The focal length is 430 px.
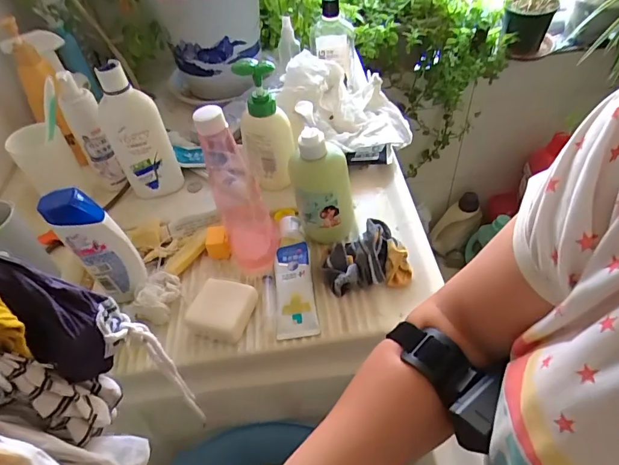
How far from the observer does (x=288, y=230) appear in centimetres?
58.4

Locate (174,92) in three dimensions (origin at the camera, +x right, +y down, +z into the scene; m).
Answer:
(-0.256, -0.266, 0.818)

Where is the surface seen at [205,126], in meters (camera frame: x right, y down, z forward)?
(-0.103, -0.105, 0.426)

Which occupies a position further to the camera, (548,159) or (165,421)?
(548,159)

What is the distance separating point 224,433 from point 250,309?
0.619ft

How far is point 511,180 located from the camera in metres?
1.643

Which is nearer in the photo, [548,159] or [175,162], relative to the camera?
[175,162]

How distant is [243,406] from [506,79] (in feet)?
4.023

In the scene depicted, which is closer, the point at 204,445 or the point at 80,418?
the point at 80,418

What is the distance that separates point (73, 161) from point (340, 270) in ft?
1.398

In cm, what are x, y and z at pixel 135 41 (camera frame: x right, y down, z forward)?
(-32.2, -35.3, 79.6)

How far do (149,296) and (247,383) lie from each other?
154 mm

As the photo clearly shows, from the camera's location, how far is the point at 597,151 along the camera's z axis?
0.229 meters

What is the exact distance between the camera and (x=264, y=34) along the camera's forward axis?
3.085ft

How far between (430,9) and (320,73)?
0.640 m

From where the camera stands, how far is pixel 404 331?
0.358 m

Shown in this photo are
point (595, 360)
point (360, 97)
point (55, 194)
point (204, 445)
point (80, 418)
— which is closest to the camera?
point (595, 360)

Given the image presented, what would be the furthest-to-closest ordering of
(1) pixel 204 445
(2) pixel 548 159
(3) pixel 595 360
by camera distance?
(2) pixel 548 159
(1) pixel 204 445
(3) pixel 595 360

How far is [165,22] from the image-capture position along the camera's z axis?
2.357 feet

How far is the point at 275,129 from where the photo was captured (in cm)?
55.8

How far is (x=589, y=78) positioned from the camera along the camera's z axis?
56.65 inches

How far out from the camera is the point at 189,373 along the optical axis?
0.489 m

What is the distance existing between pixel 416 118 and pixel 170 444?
1.135m
